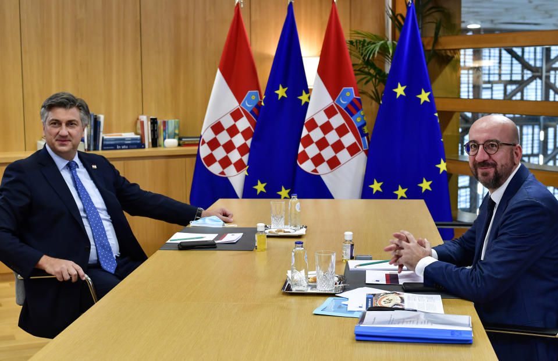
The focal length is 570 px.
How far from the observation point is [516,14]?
14.6ft

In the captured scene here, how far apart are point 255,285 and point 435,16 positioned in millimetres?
3845

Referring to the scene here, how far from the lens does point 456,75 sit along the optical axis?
4.89m

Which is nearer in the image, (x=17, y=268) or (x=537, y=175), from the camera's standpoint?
(x=17, y=268)

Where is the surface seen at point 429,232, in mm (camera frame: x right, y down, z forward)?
(691, 239, 2619)

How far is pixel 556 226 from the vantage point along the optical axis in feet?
6.08

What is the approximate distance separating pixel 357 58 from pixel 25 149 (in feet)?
9.93

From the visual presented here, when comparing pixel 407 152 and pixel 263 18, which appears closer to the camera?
pixel 407 152

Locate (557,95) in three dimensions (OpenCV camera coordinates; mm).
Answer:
(2055, -630, 4223)

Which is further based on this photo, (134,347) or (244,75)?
(244,75)

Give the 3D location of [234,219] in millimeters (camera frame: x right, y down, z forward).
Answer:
(-236, 204, 3010)

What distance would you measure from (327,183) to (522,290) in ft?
8.81

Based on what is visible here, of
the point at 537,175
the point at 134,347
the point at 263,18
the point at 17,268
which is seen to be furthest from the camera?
the point at 263,18

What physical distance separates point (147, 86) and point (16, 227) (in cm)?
289

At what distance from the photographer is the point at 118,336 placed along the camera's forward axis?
1.51 metres

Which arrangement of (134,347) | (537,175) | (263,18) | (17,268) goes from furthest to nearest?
(263,18)
(537,175)
(17,268)
(134,347)

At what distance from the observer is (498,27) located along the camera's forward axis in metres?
4.57

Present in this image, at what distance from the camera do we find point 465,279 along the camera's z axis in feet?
5.88

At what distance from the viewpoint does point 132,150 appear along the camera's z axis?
4.81m

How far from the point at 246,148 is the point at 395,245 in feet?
8.94

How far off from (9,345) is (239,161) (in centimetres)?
213

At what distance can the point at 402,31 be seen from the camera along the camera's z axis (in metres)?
4.38

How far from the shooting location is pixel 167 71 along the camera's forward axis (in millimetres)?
5215
